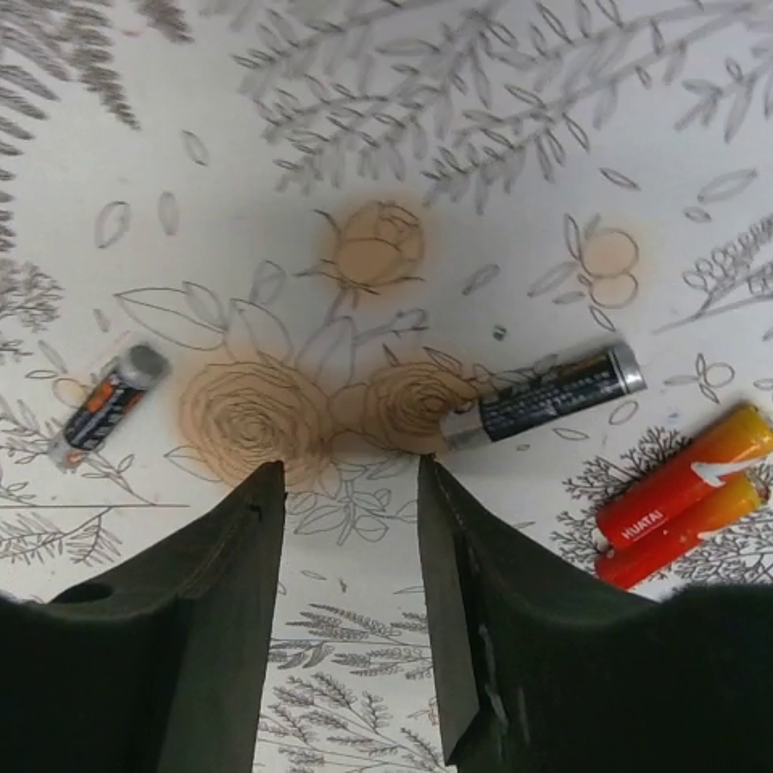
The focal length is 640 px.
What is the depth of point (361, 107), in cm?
11.1
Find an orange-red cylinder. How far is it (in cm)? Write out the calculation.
Pixel: (744, 438)
Endpoints: (604, 536), (769, 420)
Apparent span = √((769 - 604)² + (536 - 420)²) = 202 px
Real span ≈ 4.3 cm
Distance = focal length × real span / apparent span = 640 × 4.3 / 202 = 13.6 cm
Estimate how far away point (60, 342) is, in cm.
15.1
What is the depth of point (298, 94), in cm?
11.2
